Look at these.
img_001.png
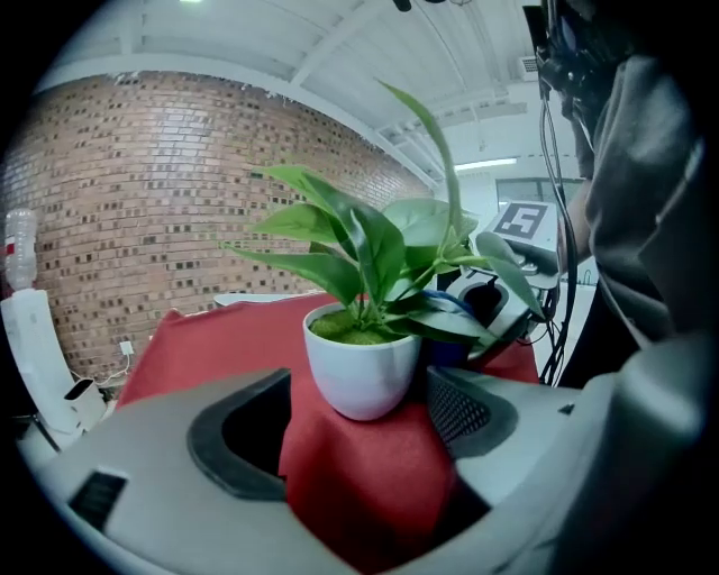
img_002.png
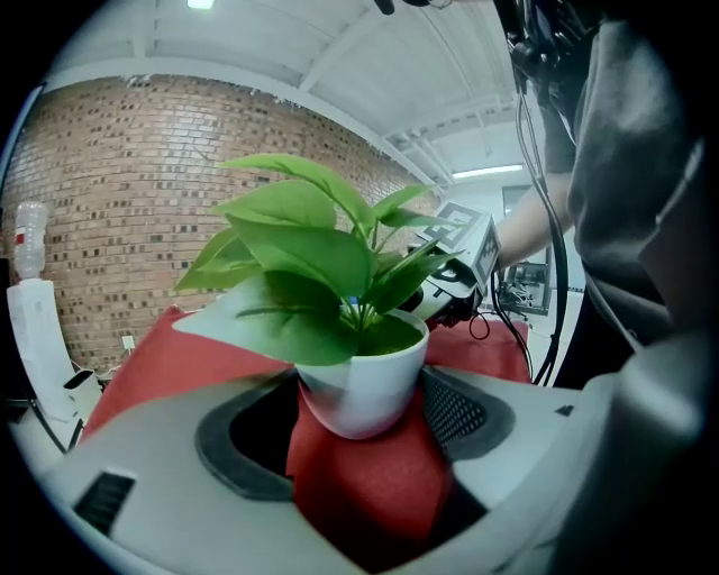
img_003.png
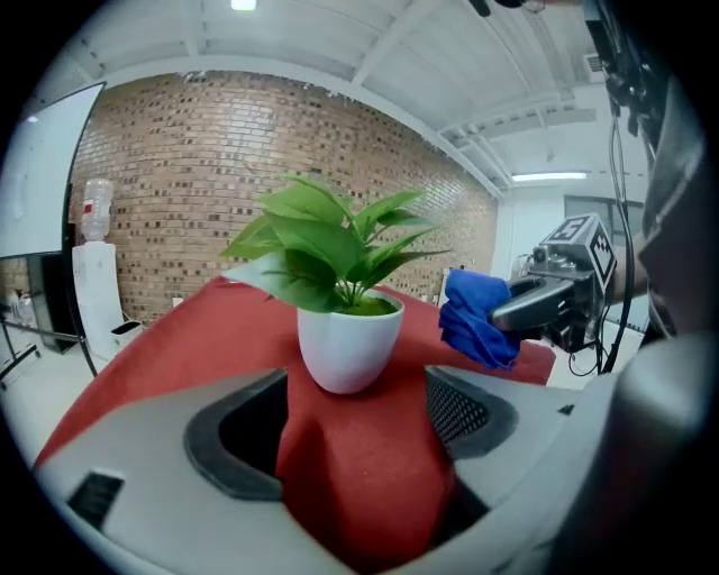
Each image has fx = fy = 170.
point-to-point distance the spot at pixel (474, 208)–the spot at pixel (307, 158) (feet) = 10.6
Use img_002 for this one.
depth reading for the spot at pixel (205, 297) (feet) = 3.6
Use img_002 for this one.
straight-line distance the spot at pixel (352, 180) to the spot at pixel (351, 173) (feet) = 0.3
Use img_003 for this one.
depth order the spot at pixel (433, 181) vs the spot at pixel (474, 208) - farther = spot at pixel (474, 208)
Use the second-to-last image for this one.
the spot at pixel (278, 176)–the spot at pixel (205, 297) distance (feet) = 4.1
